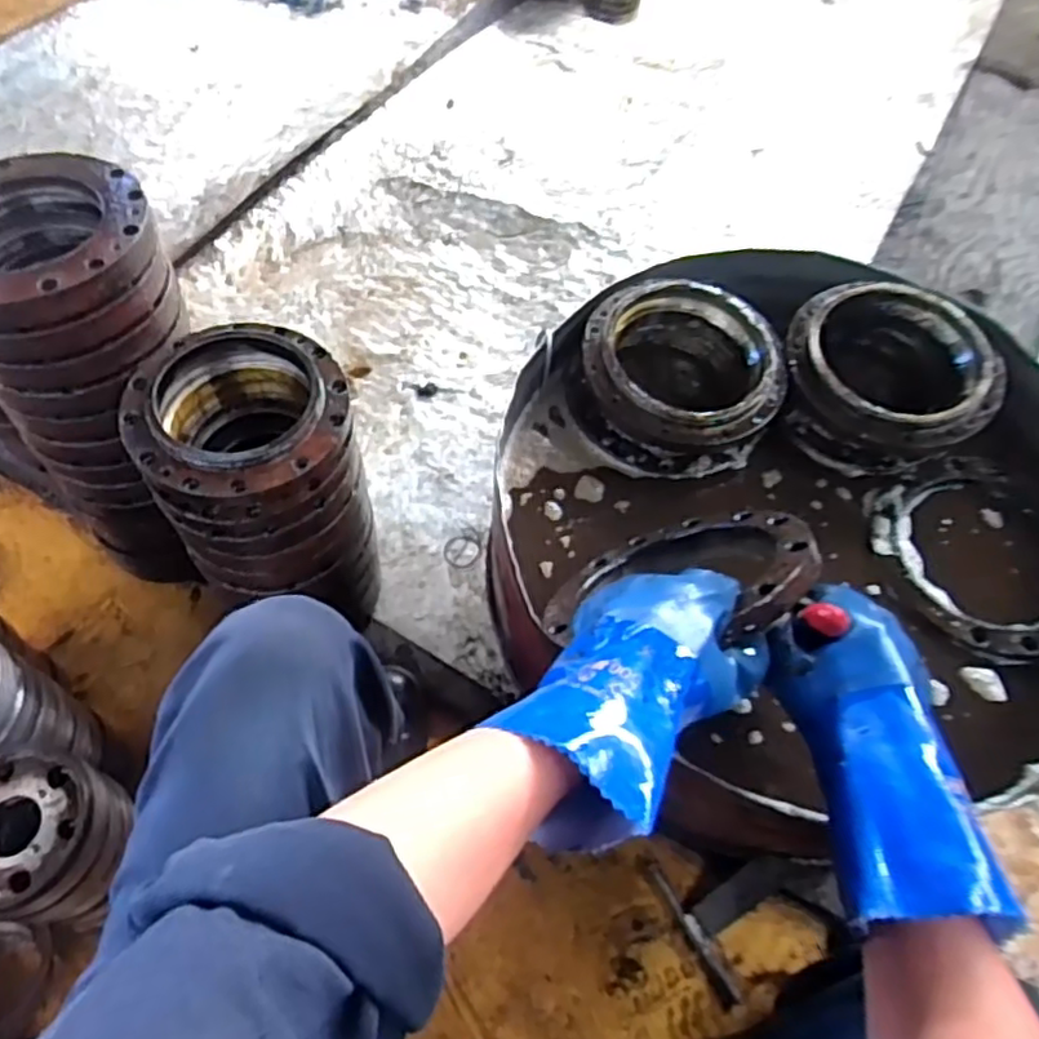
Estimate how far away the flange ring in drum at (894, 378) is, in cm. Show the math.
Endpoints: (789, 378), (1007, 378)
True size ~ 21.5 cm
Size in the image = 1007 - 789 = 218 px
Focal length ~ 790 px
Depth = focal length * true size / size in the image = 790 * 21.5 / 218 = 77.9 cm
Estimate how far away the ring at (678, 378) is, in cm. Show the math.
Endpoints: (569, 393), (786, 393)
True size ~ 21.6 cm
Size in the image = 786 - 569 = 217 px
Depth = focal length * true size / size in the image = 790 * 21.6 / 217 = 78.6 cm
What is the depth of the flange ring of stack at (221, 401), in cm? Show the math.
Endpoints: (119, 411), (350, 411)
True size ~ 21.1 cm
Size in the image = 350 - 119 = 231 px
Depth = focal length * true size / size in the image = 790 * 21.1 / 231 = 72.2 cm
